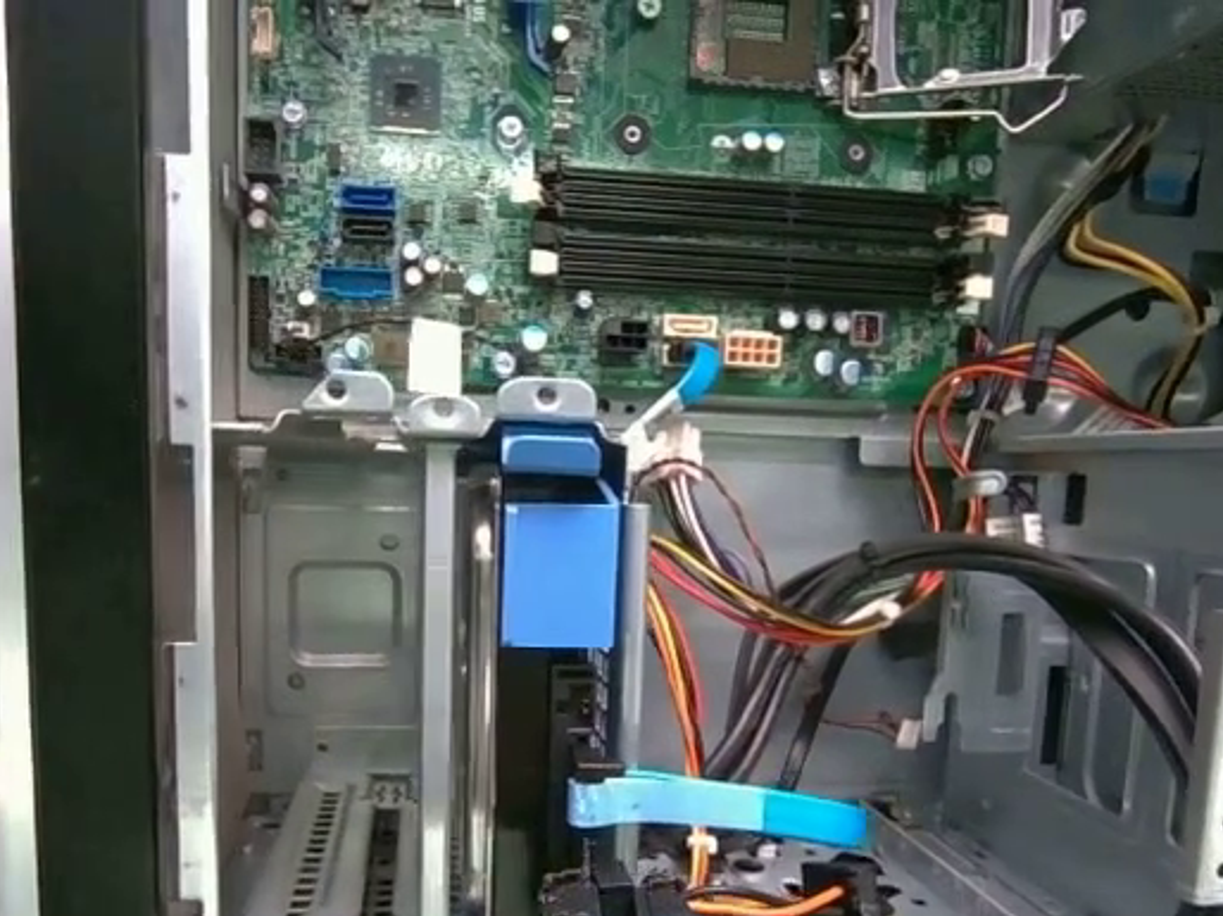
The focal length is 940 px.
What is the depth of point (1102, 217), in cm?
33.2
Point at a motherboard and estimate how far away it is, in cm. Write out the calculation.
Pixel: (603, 184)
Endpoints: (241, 204), (991, 204)
Apparent size = 991 - 241 = 750 px
Physical size ≈ 23.9 cm
Distance = focal length · physical size / apparent size = 940 · 23.9 / 750 = 30.0 cm
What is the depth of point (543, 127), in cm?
29.6
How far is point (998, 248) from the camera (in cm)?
32.7
